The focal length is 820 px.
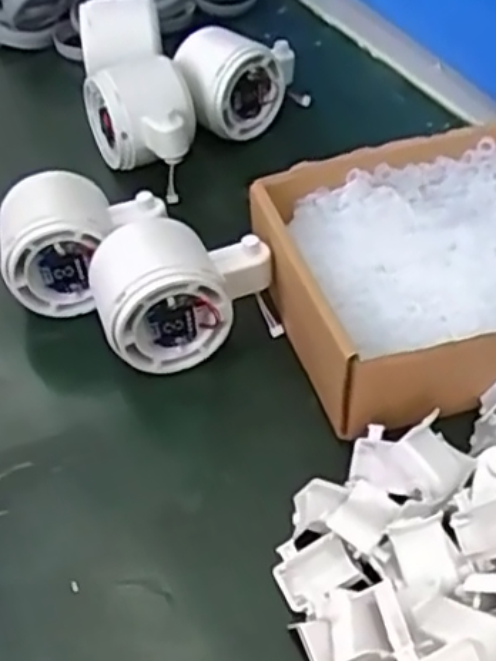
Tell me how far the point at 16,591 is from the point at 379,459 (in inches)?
6.12

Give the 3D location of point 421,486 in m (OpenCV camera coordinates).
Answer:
(0.068, 0.061, 0.322)

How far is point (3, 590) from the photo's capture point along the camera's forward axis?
0.310 m

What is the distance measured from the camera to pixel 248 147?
541mm

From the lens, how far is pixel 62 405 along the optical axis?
0.381 meters

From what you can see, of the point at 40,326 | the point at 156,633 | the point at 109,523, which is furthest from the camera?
the point at 40,326

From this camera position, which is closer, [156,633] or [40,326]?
[156,633]

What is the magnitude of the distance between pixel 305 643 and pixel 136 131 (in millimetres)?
308

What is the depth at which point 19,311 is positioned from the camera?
0.416 meters

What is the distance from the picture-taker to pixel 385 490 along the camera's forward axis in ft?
1.086

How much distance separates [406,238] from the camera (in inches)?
15.38

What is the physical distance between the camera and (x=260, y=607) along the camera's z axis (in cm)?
30.2

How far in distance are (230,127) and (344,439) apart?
0.243 m

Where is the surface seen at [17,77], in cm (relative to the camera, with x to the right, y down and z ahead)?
(-17.7, -19.4, 64.2)

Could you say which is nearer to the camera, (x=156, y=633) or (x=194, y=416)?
(x=156, y=633)

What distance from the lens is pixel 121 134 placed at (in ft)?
1.583

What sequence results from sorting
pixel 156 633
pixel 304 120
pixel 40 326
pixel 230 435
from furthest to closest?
pixel 304 120
pixel 40 326
pixel 230 435
pixel 156 633

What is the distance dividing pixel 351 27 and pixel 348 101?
10.4cm

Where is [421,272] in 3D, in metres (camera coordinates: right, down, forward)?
(0.078, -0.026, 0.376)

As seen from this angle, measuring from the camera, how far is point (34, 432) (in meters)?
0.366

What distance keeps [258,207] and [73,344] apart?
0.114 meters

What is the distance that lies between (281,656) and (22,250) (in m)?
0.217

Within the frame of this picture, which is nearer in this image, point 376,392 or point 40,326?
point 376,392
